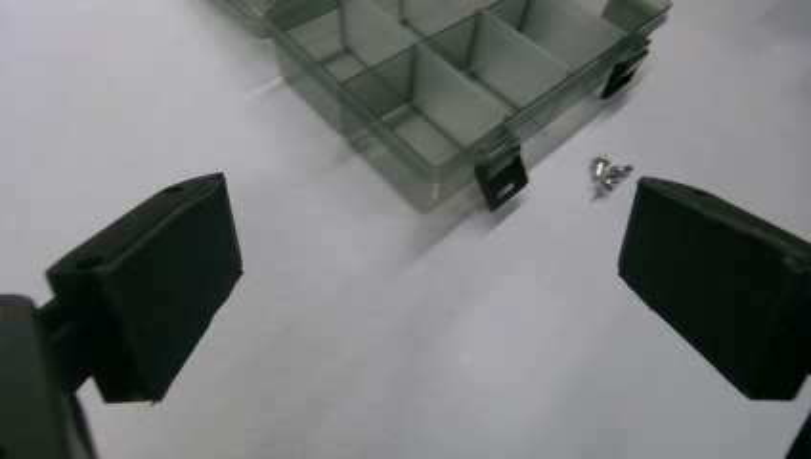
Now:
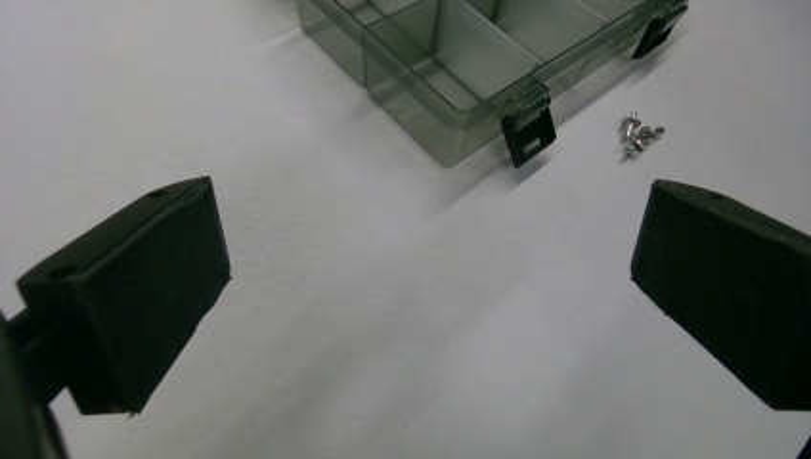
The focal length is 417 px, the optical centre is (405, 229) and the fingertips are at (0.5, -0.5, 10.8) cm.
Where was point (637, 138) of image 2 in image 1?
[607, 178]
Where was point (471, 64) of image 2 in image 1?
[446, 110]
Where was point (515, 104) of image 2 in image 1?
[486, 154]
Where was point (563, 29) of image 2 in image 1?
[532, 75]
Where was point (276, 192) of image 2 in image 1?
[259, 242]
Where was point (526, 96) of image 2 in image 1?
[498, 146]
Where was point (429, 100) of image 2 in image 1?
[403, 154]
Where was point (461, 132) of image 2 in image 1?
[435, 185]
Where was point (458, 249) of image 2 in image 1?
[437, 293]
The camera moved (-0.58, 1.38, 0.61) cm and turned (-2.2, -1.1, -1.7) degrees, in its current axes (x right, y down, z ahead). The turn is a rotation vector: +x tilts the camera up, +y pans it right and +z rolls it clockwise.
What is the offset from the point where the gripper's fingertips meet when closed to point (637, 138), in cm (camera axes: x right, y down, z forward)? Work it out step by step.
Match in image 1: (607, 178)
Lens distortion: small
Corrected for the turn = (607, 178) rotated by (2.2, 1.1, 1.7) degrees = (620, 167)
Parallax in y = 167 - 138 = 29 px
Pixels from centre = 167 - 229 = -62 px
Depth = (focal length * move down - pixels from centre * move ahead) / parallax = (417 * 1.38 - (-62) * 0.61) / 29 = (575.46 - (-37.82)) / 29 = 613.28 / 29 = 21.1 cm
Right of the camera = (x - centre x) * depth / focal length = (637 - 405) * 21.1 / 417 = 11.7 cm
Down from the camera = (y - centre y) * depth / focal length = (138 - 229) * 21.1 / 417 = -4.6 cm
Offset = (right, down, depth) - fingertips = (11.7, -4.6, 21.1) - (0.5, -0.5, 10.8) = (11.2, -4.1, 10.3) cm
Would the fingertips close on that exact spot? no
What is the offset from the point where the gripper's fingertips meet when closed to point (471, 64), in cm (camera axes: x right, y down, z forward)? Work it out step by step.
Match in image 1: (446, 110)
Lens distortion: small
Corrected for the turn = (446, 110) rotated by (2.2, 1.1, 1.7) degrees = (458, 94)
Parallax in y = 94 - 64 = 30 px
Pixels from centre = 94 - 229 = -135 px
Depth = (focal length * move down - pixels from centre * move ahead) / parallax = (417 * 1.38 - (-135) * 0.61) / 30 = (575.46 - (-82.35)) / 30 = 657.81 / 30 = 21.9 cm
Right of the camera = (x - centre x) * depth / focal length = (471 - 405) * 21.9 / 417 = 3.5 cm
Down from the camera = (y - centre y) * depth / focal length = (64 - 229) * 21.9 / 417 = -8.7 cm
Offset = (right, down, depth) - fingertips = (3.5, -8.7, 21.9) - (0.5, -0.5, 10.8) = (3.0, -8.2, 11.1) cm
Would the fingertips close on that exact spot? no
